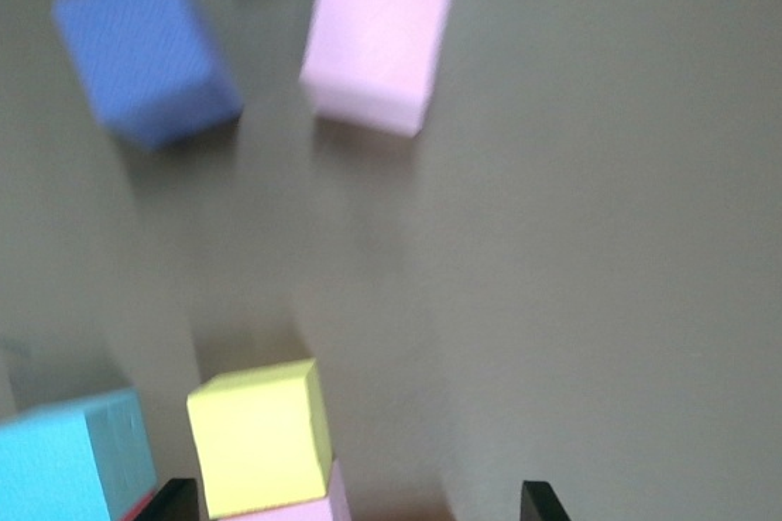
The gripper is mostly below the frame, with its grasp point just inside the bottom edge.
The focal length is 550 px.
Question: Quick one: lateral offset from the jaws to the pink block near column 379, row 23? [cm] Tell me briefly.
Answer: About 0.3cm right, I think.

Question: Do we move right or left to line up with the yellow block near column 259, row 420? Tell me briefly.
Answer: Left, as far as I can tell.

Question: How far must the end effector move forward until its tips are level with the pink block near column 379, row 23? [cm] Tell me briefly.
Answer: The pink block near column 379, row 23: 11.7cm.

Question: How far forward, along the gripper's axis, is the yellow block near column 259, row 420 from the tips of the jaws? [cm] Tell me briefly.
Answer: 10.7cm forward.

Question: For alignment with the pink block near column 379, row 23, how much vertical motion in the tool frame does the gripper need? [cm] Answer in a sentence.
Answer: You need 19.0cm up.

